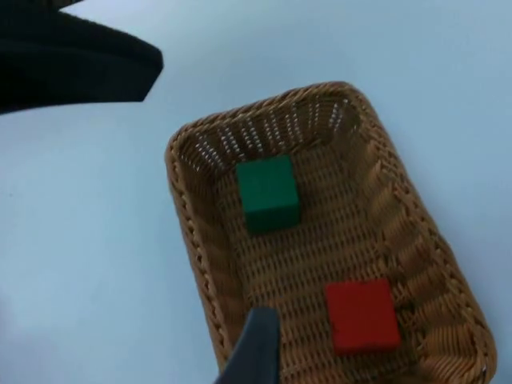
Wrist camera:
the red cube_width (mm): 48
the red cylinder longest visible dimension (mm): can't see any red cylinder
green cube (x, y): <268, 193>
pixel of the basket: <189, 201>
